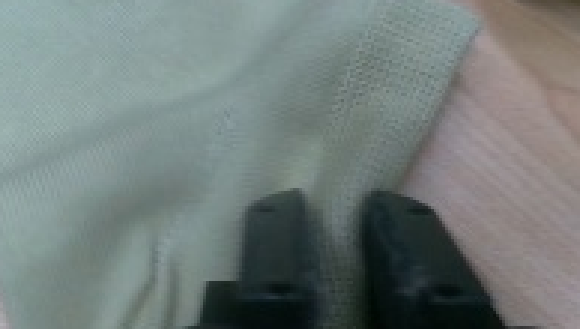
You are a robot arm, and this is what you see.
From the camera's viewpoint, the closer of the spot at <61, 127> and the spot at <195, 294> is the spot at <195, 294>.
Between the spot at <306, 291> and the spot at <37, 318>, the nearer to the camera turns out to be the spot at <306, 291>.
The real-world distance between the spot at <37, 318> and the spot at <306, 291> is approximately 5.8 cm.
From the viewpoint of this photo, the spot at <360, 28> is 11.9 cm away.
